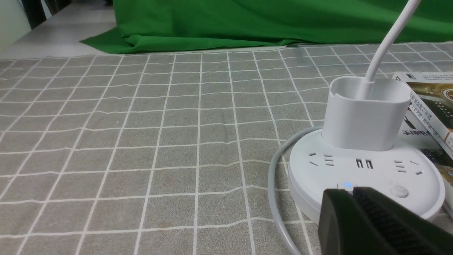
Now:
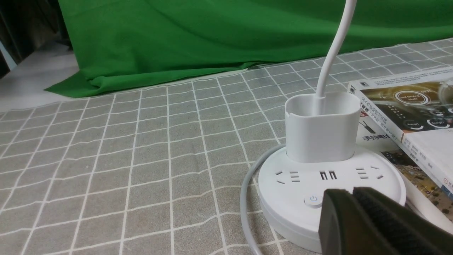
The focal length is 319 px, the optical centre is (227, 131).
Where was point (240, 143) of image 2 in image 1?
[272, 120]
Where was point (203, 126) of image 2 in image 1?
[235, 98]
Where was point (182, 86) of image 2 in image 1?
[217, 56]
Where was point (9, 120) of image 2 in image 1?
[44, 67]
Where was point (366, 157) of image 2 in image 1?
[406, 151]
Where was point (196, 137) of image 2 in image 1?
[227, 108]
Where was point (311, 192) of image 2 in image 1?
[344, 178]
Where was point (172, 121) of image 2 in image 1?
[204, 89]
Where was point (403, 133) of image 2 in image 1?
[449, 132]
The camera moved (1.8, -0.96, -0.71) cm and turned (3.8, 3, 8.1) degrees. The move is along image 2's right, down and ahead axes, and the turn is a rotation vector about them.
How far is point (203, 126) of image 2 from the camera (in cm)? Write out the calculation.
Match in image 1: (235, 98)
Lens distortion: small
With the camera's turn undone = (235, 98) rotated by (-3.8, -3, -8.1) degrees = (215, 120)
Disparity in x = 215 - 203 = 12 px
Pixels from centre = 215 - 227 = -12 px
Depth = (focal length * move right - pixels from centre * move ahead) / disparity = (319 * 1.8 - (-12) * (-0.71)) / 12 = (574.2 - 8.52) / 12 = 565.68 / 12 = 47.1 cm
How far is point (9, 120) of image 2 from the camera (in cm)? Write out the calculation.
Match in image 1: (44, 67)
Lens distortion: small
With the camera's turn undone = (44, 67) rotated by (-3.8, -3, -8.1) degrees = (17, 115)
Disparity in x = 17 - 9 = 8 px, too small to triangulate
Estimated depth: about 55.4 cm
